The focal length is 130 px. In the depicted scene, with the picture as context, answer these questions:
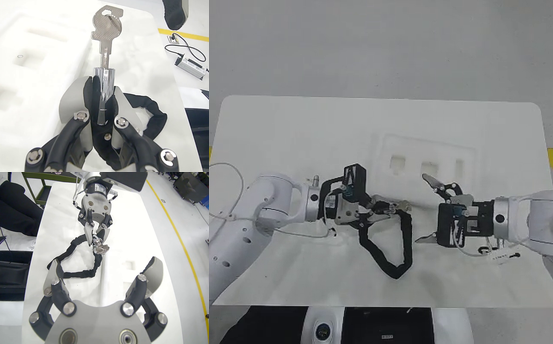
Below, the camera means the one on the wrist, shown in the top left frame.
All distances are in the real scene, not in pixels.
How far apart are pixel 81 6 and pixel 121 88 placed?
33.9cm

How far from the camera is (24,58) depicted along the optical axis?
26.2cm

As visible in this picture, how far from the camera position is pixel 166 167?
0.209 ft

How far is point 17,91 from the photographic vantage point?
8.58 inches

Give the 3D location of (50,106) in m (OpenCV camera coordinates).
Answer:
(-0.089, 0.034, 0.210)

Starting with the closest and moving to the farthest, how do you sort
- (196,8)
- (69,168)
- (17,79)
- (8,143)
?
(69,168)
(8,143)
(17,79)
(196,8)

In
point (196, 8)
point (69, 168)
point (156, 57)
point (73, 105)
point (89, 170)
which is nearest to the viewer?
point (69, 168)

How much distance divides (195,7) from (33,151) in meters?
2.859

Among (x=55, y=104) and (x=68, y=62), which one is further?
(x=68, y=62)

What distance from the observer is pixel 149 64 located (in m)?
0.367

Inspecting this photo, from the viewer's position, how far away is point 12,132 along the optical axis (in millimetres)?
177

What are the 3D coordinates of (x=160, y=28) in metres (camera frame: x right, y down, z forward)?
(0.684, -0.713, 1.599)

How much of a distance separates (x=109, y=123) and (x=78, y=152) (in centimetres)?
3.5

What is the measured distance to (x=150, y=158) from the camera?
6.4cm

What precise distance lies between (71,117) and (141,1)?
226.6 centimetres

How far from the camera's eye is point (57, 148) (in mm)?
67

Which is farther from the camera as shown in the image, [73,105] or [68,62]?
[68,62]

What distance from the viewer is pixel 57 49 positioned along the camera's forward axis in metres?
0.285

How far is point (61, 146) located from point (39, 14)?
0.369 m

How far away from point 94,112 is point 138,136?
4.4cm

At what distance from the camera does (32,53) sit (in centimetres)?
27.2

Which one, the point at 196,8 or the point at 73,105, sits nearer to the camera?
the point at 73,105

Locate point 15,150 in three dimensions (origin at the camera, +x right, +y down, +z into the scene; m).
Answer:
(-0.120, 0.087, 0.166)
